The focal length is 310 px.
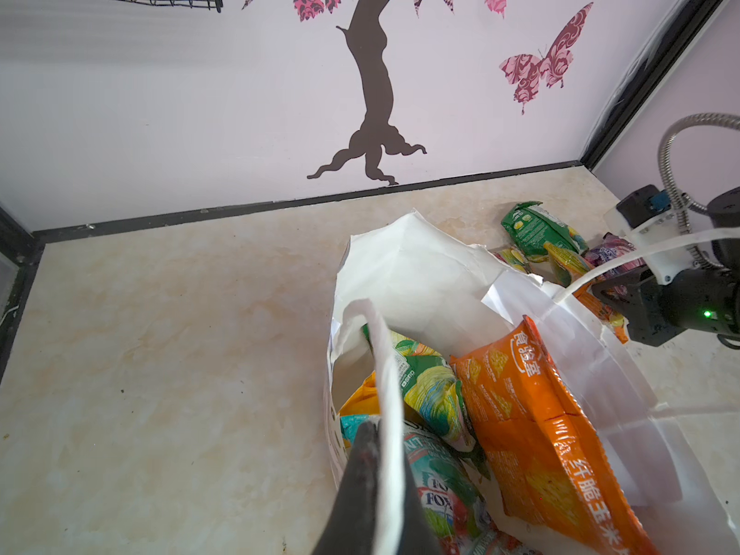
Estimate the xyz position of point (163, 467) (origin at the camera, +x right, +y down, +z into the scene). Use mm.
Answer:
(-226, 194, 347)

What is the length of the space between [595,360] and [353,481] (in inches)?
8.03

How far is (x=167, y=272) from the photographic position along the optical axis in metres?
0.47

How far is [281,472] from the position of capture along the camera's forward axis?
1.173 feet

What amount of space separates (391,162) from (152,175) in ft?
1.39

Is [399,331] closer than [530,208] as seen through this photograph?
Yes

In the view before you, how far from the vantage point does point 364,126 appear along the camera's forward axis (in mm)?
557

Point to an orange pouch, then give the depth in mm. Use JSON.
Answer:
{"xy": [526, 408], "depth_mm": 211}

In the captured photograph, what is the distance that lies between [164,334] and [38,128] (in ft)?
0.98

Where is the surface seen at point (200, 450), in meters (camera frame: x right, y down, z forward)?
(-0.192, 0.183, 0.359)

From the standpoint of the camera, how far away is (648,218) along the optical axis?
316 millimetres

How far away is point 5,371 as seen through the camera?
0.38 metres

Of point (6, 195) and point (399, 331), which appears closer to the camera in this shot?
point (399, 331)

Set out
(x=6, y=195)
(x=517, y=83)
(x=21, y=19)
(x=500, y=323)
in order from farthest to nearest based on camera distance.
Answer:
1. (x=517, y=83)
2. (x=6, y=195)
3. (x=21, y=19)
4. (x=500, y=323)

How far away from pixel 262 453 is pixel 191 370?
0.447ft

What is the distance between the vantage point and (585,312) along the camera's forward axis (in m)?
0.21

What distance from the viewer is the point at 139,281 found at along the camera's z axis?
461 mm

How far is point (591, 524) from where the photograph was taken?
7.21 inches
